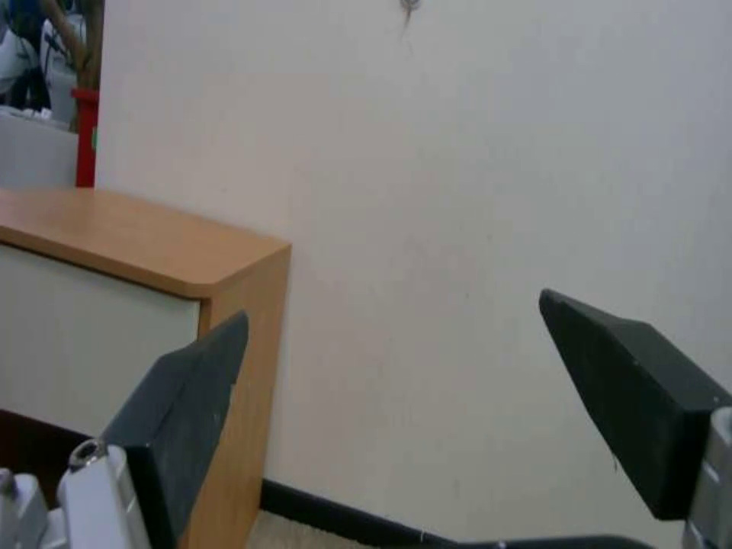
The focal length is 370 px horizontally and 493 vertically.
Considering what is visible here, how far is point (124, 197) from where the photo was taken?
64.3 centimetres

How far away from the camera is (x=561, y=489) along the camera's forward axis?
64.3cm

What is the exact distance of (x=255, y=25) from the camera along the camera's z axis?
604 mm

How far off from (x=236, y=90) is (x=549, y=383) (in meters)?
0.645

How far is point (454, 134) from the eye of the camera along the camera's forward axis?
0.592m

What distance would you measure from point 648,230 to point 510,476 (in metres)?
0.378

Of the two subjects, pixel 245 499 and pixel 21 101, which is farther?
pixel 21 101

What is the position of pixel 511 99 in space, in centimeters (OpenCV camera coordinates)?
(22.7, -20.7, 57.6)

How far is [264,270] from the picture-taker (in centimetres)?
51.8

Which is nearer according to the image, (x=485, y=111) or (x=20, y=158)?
(x=485, y=111)

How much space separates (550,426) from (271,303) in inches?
19.48

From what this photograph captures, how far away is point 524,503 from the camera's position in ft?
2.144

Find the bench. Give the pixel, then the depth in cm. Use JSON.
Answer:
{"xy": [145, 244], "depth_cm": 43.0}

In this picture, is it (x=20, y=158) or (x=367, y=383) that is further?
(x=20, y=158)

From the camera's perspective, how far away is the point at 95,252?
36.1 centimetres

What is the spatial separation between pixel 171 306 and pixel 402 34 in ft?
1.489

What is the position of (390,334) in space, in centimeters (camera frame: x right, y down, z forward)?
(4.1, 7.6, 64.2)

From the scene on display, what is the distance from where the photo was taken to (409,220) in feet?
2.019
